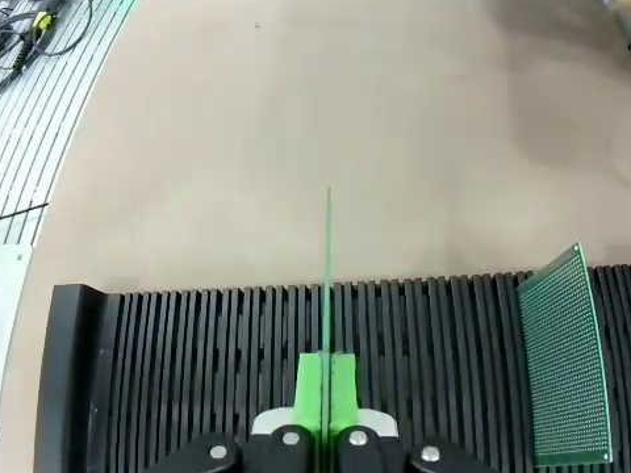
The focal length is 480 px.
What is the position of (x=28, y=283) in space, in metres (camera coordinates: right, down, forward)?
(-0.268, 0.041, 0.380)

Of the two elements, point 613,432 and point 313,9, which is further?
point 313,9

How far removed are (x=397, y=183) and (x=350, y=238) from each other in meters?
0.061

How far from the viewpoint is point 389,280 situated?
321 millimetres

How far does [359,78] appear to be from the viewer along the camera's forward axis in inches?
16.70

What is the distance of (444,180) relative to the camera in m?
0.366

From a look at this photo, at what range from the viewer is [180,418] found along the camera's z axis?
0.295 m

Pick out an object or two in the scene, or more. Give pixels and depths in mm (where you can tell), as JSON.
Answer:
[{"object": "PCB", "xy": [326, 271]}, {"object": "rack", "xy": [226, 361], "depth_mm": 307}]

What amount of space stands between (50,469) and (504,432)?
305mm

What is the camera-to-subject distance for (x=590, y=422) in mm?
203

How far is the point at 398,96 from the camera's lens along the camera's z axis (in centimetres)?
40.8

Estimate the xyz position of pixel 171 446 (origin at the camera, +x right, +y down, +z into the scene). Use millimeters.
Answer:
(-97, 140, 284)

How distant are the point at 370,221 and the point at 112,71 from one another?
354 millimetres

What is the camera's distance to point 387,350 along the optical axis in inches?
11.77

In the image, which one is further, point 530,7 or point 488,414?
point 530,7

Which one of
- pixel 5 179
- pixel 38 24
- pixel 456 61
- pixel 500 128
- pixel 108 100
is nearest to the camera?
pixel 500 128

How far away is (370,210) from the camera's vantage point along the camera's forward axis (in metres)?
0.364

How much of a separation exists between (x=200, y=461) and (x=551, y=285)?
23.8 cm
